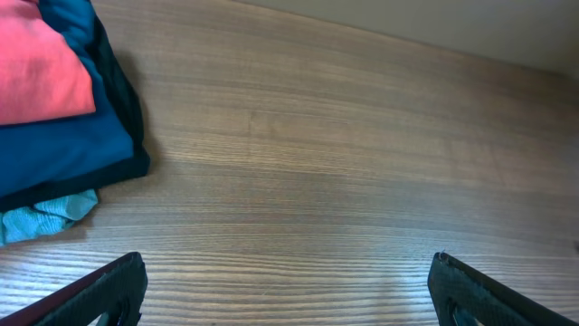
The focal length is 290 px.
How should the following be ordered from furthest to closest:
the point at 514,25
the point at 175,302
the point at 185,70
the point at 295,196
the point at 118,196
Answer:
the point at 514,25 → the point at 185,70 → the point at 295,196 → the point at 118,196 → the point at 175,302

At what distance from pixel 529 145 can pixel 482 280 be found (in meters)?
0.720

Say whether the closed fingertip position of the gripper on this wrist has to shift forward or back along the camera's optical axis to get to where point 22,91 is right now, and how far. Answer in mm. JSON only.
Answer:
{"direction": "forward", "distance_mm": 132}

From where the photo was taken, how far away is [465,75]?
68.4 centimetres

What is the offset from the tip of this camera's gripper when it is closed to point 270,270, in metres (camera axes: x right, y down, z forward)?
(-0.023, 0.094, 0.256)

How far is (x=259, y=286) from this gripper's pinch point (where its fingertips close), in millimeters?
269

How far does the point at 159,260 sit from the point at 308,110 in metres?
0.315

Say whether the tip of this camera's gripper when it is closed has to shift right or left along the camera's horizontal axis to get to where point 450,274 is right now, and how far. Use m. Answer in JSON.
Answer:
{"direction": "right", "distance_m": 0.047}

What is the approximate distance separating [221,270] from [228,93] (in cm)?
26.8

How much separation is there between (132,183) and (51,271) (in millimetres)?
117

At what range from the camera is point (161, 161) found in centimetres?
38.2

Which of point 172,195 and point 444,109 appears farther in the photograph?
point 444,109

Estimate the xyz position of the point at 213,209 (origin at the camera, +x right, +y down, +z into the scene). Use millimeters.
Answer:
(-96, 58, 370)

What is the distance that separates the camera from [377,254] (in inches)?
15.71

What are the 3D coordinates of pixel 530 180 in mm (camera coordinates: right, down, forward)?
(467, 33, 564)

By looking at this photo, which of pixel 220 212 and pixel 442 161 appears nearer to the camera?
pixel 220 212

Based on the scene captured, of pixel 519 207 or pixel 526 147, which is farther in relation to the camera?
pixel 526 147

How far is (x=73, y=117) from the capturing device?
0.272 meters

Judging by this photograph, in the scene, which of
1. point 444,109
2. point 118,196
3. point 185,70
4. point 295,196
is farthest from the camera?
point 444,109

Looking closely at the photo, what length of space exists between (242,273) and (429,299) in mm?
250

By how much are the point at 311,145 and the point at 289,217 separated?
12.7cm

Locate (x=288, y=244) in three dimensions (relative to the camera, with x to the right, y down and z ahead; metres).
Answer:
(-0.003, 0.102, 0.374)

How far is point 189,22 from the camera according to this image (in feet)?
1.716

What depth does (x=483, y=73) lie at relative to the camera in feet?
2.334

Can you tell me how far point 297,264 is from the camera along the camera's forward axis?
363 millimetres

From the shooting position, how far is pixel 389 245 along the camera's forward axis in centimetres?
41.1

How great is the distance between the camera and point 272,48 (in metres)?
0.549
